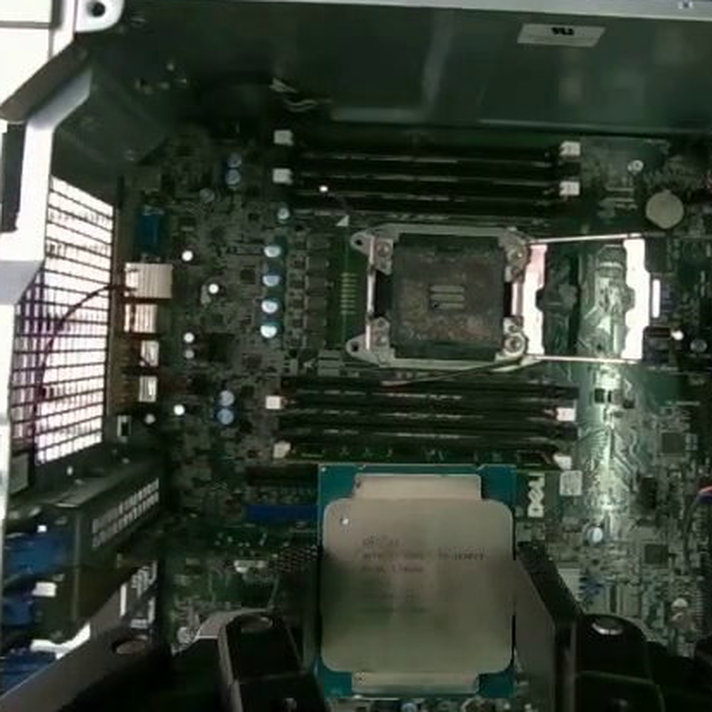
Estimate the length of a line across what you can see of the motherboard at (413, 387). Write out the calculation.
Physical size: about 29.6 cm
Endpoints: (123, 382), (697, 392)
Size in pixels = sqrt((697 - 123)^2 + (392 - 382)^2) = 574 px
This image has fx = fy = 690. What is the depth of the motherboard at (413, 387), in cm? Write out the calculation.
Distance = focal length * physical size / size in pixels = 690 * 29.6 / 574 = 35.6 cm
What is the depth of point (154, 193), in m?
0.348
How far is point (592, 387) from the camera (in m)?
0.359
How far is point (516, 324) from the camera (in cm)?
35.7
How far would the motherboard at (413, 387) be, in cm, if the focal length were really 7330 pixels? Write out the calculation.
Distance = focal length * physical size / size in pixels = 7330 * 29.6 / 574 = 378.0 cm
